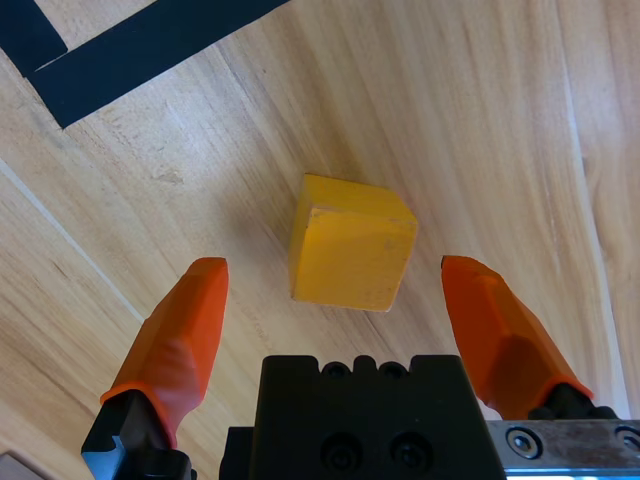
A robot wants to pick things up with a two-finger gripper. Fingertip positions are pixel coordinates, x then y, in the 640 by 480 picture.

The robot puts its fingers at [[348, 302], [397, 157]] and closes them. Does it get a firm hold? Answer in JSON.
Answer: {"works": true}

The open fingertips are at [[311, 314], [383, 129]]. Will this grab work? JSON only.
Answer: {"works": true}

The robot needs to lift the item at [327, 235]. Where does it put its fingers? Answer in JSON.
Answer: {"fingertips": [[296, 305], [398, 143]]}

